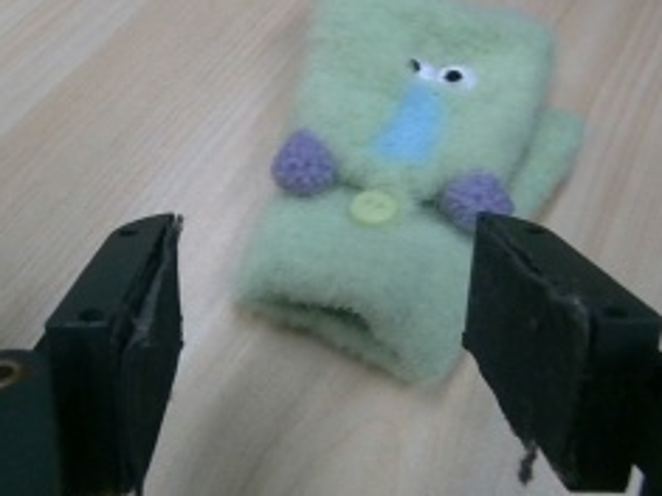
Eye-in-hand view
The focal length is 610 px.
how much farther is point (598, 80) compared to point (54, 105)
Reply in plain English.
Roughly 3.3 cm.

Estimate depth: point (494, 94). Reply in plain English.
About 16.5 cm from the camera.

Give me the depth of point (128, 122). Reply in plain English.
About 17.0 cm.

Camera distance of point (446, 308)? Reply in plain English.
Around 14.4 cm.

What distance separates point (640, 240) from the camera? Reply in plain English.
Estimated at 17.8 cm.

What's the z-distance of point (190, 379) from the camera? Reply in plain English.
That's 14.4 cm.

